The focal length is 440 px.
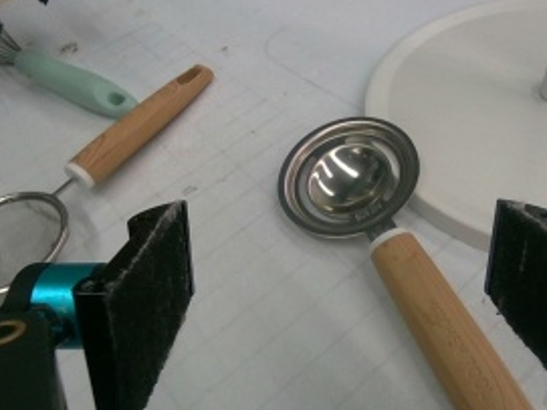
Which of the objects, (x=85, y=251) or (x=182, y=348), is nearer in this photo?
(x=182, y=348)

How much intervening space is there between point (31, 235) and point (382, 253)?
197mm

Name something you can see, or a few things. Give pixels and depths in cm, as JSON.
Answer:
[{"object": "wooden handle", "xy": [447, 334], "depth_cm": 15.7}, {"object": "metal measuring scoop", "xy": [352, 176], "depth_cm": 22.3}]

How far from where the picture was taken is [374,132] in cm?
23.1

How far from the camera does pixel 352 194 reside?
217 mm

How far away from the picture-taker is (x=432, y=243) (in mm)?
202

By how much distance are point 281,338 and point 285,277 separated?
0.097 feet

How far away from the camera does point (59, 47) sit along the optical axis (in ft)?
1.344

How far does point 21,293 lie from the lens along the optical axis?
0.250 feet

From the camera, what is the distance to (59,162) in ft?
0.988

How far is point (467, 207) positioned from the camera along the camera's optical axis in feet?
0.650

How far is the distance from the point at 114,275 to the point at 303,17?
1.083 ft

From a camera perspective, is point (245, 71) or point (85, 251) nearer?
point (85, 251)

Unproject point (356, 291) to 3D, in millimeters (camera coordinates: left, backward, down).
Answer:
(-37, -196, 39)

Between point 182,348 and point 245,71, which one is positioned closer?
point 182,348

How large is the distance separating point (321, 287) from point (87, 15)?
38.8 cm

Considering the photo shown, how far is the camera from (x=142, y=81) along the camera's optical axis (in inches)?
13.51

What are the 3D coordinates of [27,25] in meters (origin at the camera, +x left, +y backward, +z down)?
(0.248, -0.457, -0.182)
